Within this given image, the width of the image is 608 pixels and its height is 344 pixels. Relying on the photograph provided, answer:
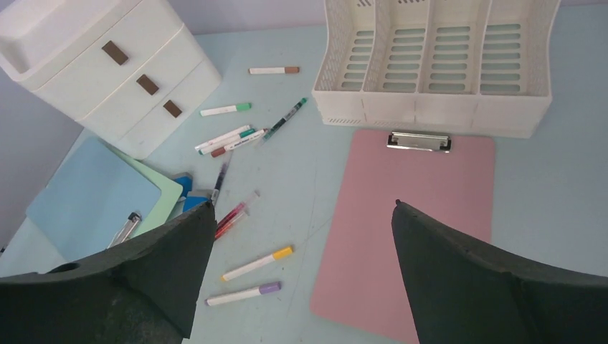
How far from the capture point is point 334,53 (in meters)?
0.572

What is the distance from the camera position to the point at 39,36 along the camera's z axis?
53.3 centimetres

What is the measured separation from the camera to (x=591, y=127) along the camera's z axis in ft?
1.429

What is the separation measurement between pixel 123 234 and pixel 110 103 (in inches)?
9.61

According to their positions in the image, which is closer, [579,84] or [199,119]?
[579,84]

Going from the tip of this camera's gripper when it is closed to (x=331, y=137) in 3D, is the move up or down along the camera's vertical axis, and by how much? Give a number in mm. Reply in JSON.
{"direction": "up", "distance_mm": 80}

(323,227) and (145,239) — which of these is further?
(323,227)

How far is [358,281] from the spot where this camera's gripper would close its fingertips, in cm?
32.2

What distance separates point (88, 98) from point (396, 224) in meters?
0.597

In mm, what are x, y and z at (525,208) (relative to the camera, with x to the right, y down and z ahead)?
(295, 49, 413)

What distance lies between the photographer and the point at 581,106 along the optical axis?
0.454 m

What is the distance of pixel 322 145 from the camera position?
1.824 ft

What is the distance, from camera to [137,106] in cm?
60.1

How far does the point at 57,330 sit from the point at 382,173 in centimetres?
47.1

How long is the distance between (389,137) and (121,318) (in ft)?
1.598

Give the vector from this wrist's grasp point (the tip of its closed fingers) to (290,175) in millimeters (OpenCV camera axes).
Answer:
(-28, -10, 396)

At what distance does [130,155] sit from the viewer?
0.650 meters

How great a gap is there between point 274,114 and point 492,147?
1.280 feet

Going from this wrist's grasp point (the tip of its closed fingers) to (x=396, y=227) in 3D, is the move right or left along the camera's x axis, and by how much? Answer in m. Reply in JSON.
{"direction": "right", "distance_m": 0.042}

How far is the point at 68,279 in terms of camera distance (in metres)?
0.060

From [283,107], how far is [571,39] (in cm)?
50.9

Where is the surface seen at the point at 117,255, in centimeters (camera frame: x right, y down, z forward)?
(-5.1, 2.2, 8.2)

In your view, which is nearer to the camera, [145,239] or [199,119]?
[145,239]

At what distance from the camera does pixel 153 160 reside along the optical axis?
0.665 metres

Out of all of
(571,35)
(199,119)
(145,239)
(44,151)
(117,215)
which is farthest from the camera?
(44,151)

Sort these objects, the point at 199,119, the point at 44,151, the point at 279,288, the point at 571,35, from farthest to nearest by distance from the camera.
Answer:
the point at 44,151, the point at 199,119, the point at 571,35, the point at 279,288

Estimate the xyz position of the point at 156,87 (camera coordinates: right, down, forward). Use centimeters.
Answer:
(-29.3, -16.6, 60.0)
